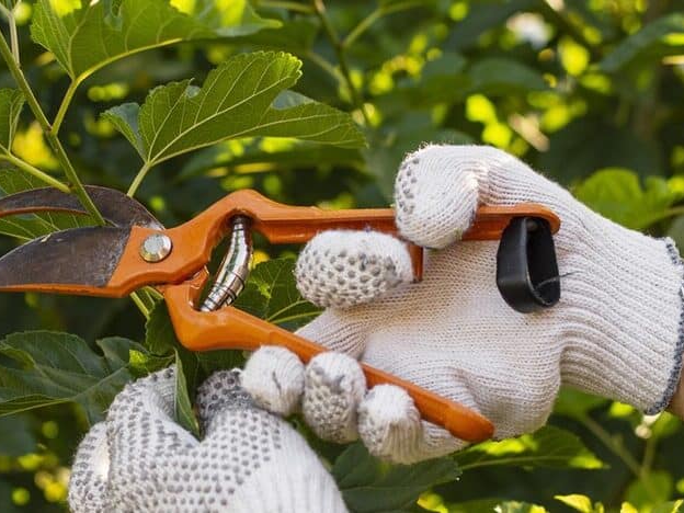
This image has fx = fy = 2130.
Operator: The black plastic lock clip: how wide? Answer in a sentence.
Robot: The black plastic lock clip is approximately 2.2 cm in width.
Operator: Measure longest side of the orange lower handle located at column 269, row 333. Answer in a sentence.
Robot: Measured along its longest side, the orange lower handle located at column 269, row 333 is about 12.3 cm.
Operator: Work out how long the black plastic lock clip is. Answer in a sentence.
Robot: The longest measurement of the black plastic lock clip is around 3.4 cm.
